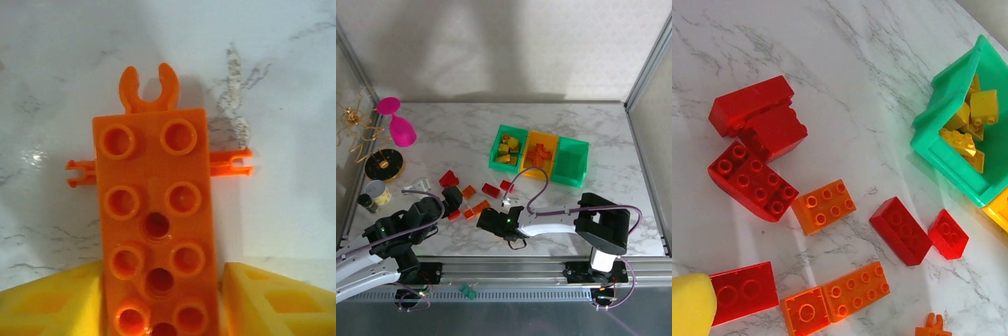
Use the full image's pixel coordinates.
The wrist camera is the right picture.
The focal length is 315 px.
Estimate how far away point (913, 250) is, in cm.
30.8
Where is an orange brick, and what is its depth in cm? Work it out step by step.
Location: (823, 205)
Edges: (798, 219), (848, 193)
Apparent size = √((848 - 798)² + (219 - 193)²) = 56 px
Actual size ≈ 5.0 cm
Distance = focal length × actual size / apparent size = 315 × 5.0 / 56 = 28.1 cm
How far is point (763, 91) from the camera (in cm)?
25.0
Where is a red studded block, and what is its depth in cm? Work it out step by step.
Location: (755, 180)
Edges: (719, 156), (786, 210)
Apparent size = √((786 - 719)² + (210 - 156)²) = 86 px
Actual size ≈ 6.3 cm
Distance = focal length × actual size / apparent size = 315 × 6.3 / 86 = 23.1 cm
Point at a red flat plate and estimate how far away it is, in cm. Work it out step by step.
Location: (743, 291)
Edges: (736, 269), (746, 315)
Apparent size = √((746 - 736)² + (315 - 269)²) = 47 px
Actual size ≈ 3.1 cm
Distance = focal length × actual size / apparent size = 315 × 3.1 / 47 = 20.8 cm
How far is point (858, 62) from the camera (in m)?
0.368
